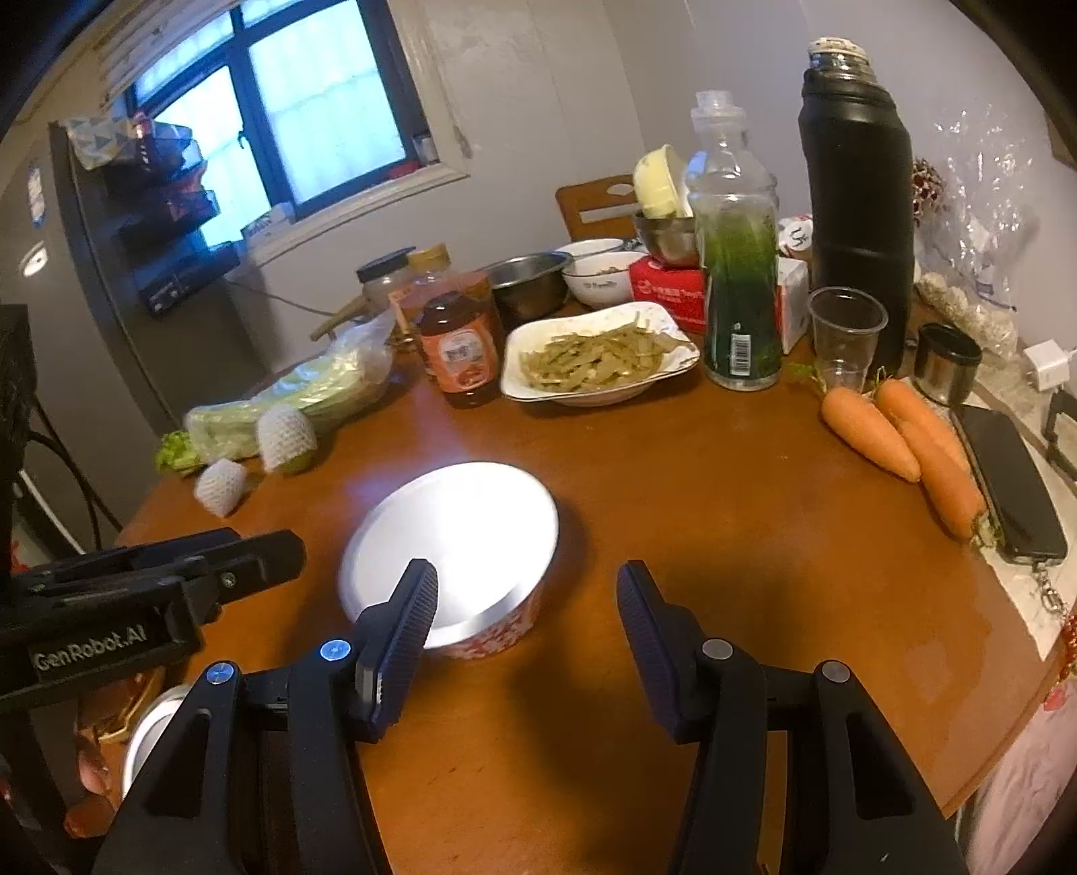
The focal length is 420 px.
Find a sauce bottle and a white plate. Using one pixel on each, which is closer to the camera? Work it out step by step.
Sauce bottle: pixel (454, 323), depth: about 33.3 cm
White plate: pixel (529, 338), depth: about 40.7 cm
Depths: 33.3 < 40.7
Answer: sauce bottle
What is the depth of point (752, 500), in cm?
22.3
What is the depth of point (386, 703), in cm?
6.7
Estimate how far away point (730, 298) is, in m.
0.260
